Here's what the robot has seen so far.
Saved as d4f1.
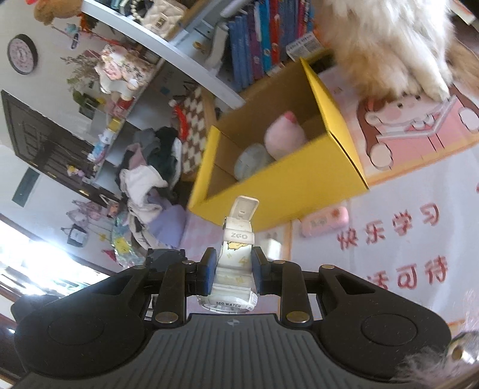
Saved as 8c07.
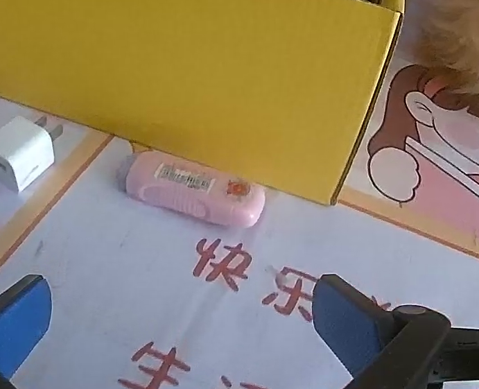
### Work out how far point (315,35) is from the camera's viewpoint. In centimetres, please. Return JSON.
{"estimate_cm": 20.6}

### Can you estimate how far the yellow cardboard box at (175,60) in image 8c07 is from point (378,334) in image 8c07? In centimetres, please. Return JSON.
{"estimate_cm": 17.4}

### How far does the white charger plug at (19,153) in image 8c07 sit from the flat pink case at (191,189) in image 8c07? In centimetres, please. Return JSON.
{"estimate_cm": 8.8}

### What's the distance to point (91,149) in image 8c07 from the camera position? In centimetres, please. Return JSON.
{"estimate_cm": 28.0}

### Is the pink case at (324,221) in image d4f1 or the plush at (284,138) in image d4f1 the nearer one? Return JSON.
{"estimate": "pink case"}

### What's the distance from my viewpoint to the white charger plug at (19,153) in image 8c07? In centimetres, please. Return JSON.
{"estimate_cm": 23.9}

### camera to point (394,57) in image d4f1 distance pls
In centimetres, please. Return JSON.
{"estimate_cm": 19.3}

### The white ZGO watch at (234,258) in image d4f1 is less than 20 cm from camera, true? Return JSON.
{"estimate": true}

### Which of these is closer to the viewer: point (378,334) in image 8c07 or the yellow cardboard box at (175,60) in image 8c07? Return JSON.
{"estimate": "point (378,334) in image 8c07"}

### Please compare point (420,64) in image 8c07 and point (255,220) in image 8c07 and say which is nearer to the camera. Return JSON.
{"estimate": "point (255,220) in image 8c07"}

